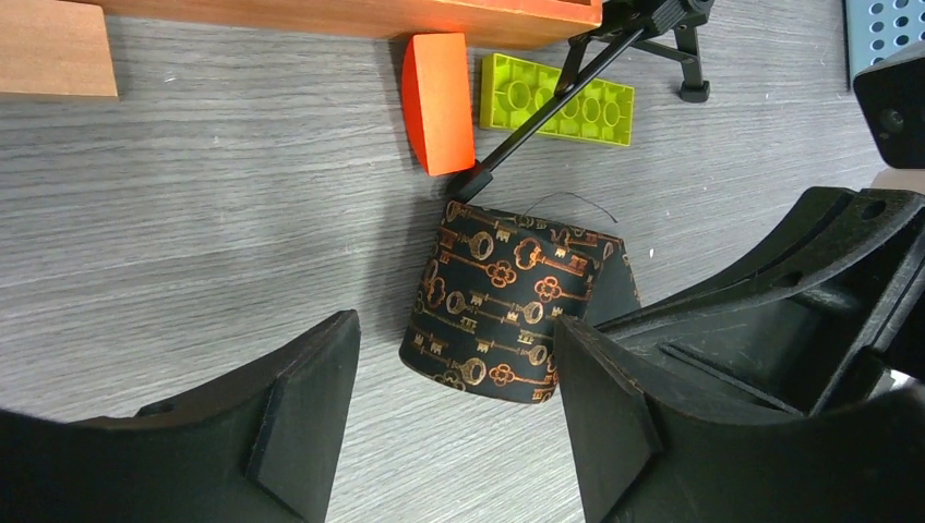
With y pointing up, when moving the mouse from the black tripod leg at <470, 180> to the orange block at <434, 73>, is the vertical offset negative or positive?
positive
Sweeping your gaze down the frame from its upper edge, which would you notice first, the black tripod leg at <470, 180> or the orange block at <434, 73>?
the orange block
